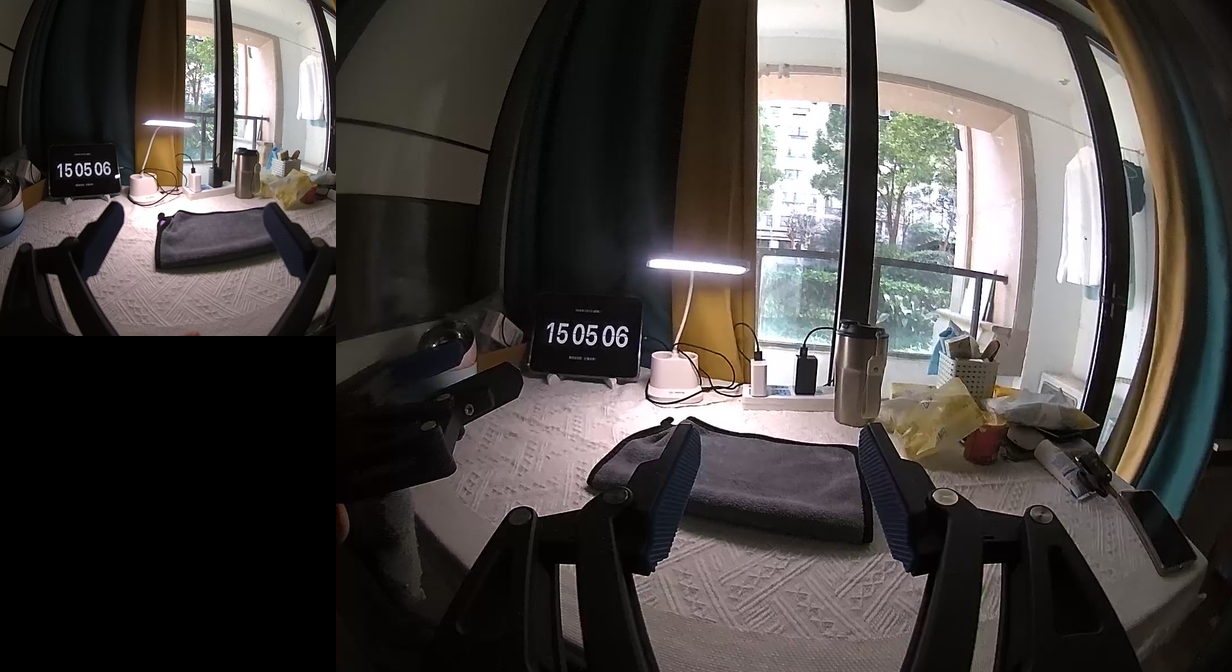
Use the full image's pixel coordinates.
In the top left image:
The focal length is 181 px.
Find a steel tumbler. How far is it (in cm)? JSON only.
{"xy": [246, 173], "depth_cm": 57.2}
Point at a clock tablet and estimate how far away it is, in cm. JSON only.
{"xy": [84, 171], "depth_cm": 51.9}
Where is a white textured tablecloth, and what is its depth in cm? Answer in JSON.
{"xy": [193, 291], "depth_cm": 21.4}
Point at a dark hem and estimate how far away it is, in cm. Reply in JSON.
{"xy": [157, 250], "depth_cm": 29.2}
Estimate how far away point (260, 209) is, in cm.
47.3
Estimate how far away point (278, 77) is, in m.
2.20
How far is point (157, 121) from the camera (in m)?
0.42
